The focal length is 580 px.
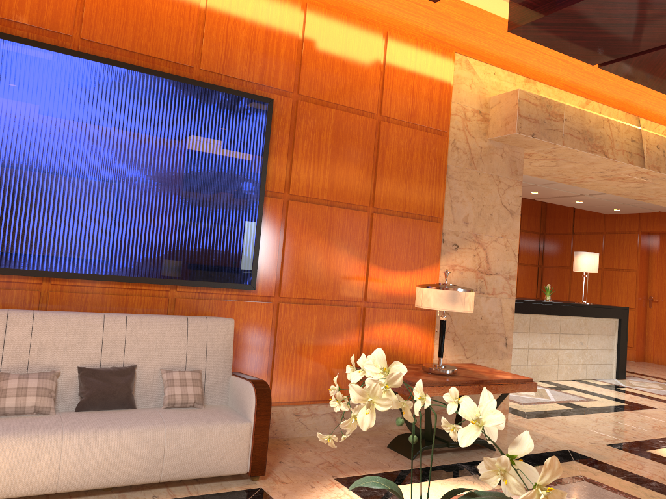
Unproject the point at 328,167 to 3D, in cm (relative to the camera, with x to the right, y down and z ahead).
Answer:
(-4, -48, 467)

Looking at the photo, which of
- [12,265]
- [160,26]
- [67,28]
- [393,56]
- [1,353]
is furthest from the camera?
[393,56]

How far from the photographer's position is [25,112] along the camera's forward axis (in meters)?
3.53

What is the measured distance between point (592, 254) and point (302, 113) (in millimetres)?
6497

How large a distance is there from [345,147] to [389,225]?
78 cm

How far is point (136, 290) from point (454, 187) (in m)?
3.01

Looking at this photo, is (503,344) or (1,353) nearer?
(1,353)

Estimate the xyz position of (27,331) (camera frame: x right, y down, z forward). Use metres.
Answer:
(-1.76, 0.61, 3.31)

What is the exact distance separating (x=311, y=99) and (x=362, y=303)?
173 centimetres

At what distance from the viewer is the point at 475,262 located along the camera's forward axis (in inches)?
218

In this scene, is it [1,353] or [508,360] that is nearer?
[1,353]

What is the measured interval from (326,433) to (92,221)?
2.46 metres

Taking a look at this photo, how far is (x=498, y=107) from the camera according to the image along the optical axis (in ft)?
18.3

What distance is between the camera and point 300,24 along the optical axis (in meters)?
4.60

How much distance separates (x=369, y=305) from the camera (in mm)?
4867

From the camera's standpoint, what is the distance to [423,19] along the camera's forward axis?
17.2 feet

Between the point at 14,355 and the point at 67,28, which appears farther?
the point at 67,28

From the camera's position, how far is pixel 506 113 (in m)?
5.47

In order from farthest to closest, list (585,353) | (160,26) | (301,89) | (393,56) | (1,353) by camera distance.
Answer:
(585,353) → (393,56) → (301,89) → (160,26) → (1,353)

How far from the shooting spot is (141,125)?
388 centimetres

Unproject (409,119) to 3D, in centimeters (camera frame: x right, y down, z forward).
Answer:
(68, -94, 510)

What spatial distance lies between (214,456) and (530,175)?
539 cm

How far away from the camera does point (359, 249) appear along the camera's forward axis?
481 cm
